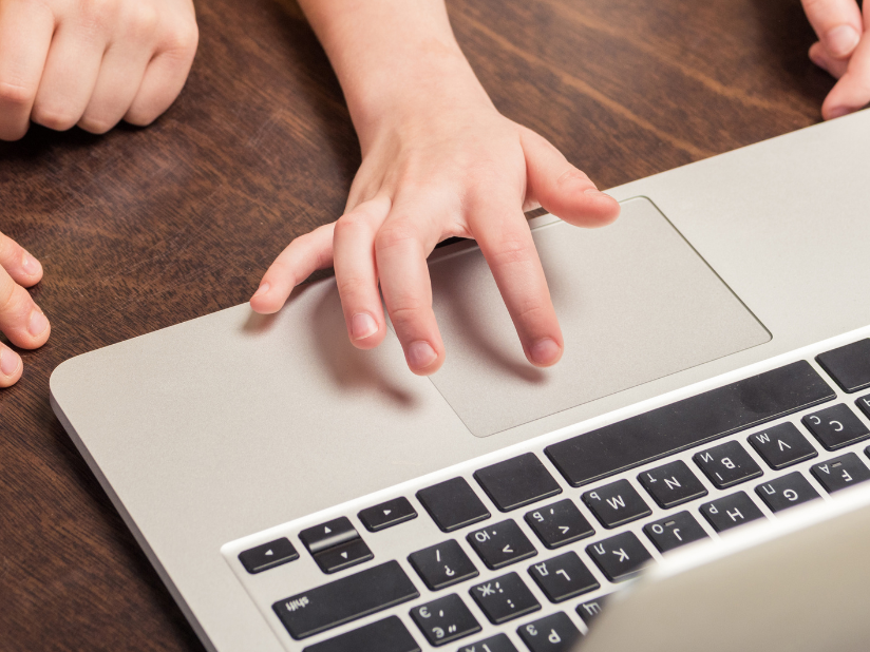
How far back from the lens is the black keyboard key at x=688, y=423? Give it in millimeters. Answer: 620
The black keyboard key at x=688, y=423 is how far from the spot at x=764, y=242? Give it in millimeters. Answer: 96
How far into the scene is the spot at x=764, y=242, counting from the camera? Give it in millimeters. Answer: 690
How far off is the spot at x=586, y=389 from the shift key at x=344, y=600? Give it in millimeters. Answer: 114
What's the camera's distance to the shift key at x=344, y=600? Give it in millimeters. Answer: 569
What depth does the camera see the spot at x=825, y=544 at? Give it in millimeters. Answer: 472
Find the depth of the spot at x=540, y=530. Give it in millimeters. Answer: 588
Measure how far the spot at x=825, y=544 and the spot at x=540, y=530 are from each other. Give it in millimeters. Answer: 137
